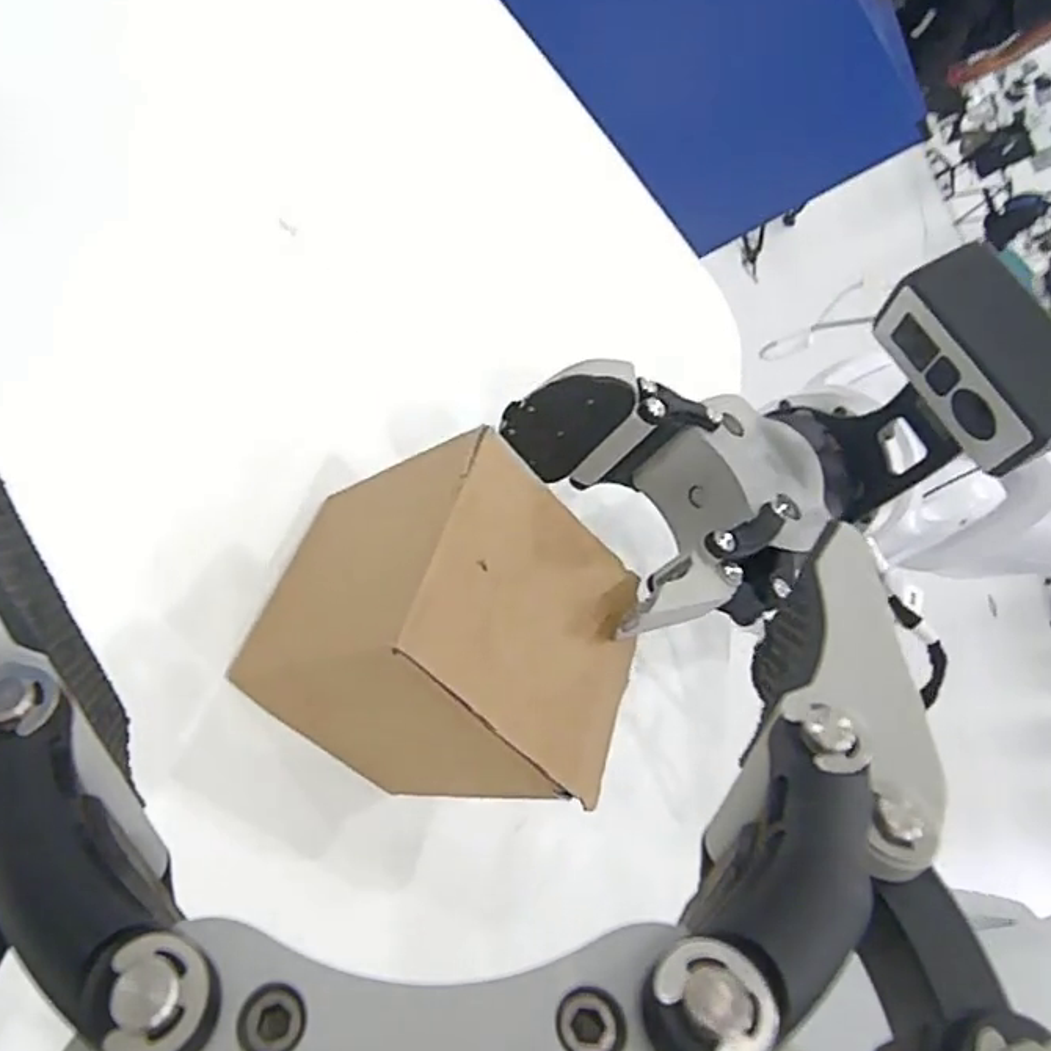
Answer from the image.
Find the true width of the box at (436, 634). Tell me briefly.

The estimated width of the box at (436, 634) is 117 mm.

